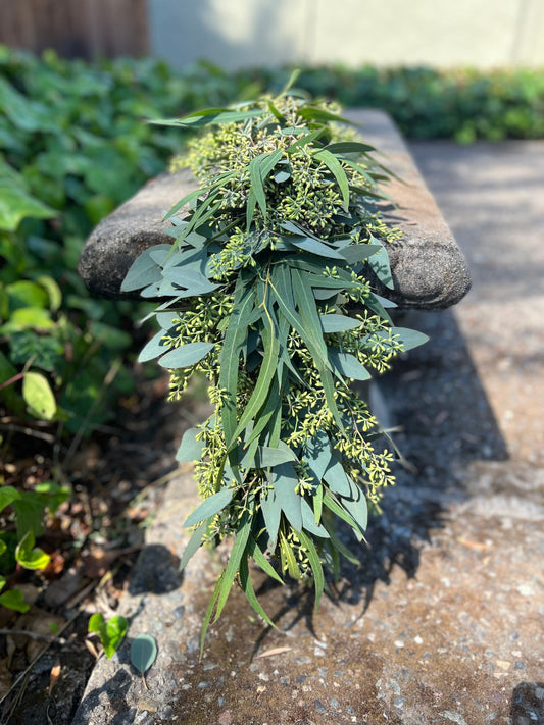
how far is the eucalyptus garland @ column 278, row 335 from the concrete bench top @ column 409, row 257 in real life
Report lengths in m. Digits only. -> 0.186
What's the distance to the eucalyptus garland from the camera position (m)? Digits only. -> 0.786
Does point column 14, row 320 or the concrete bench top sit farther from the camera? -> point column 14, row 320
Along the viewing direction, how far away is the green leaf @ column 234, row 351 (m)? Digits only. -> 0.780
Give me the depth of point column 147, row 503. Report lengths in m. Digits only. -> 1.205
is point column 530, row 565 further away than 2 metres from cam
(Y/N) -> N.
Guess how far point column 474, row 479 is from the lens. Report lengths in m. Digits only. -> 1.222
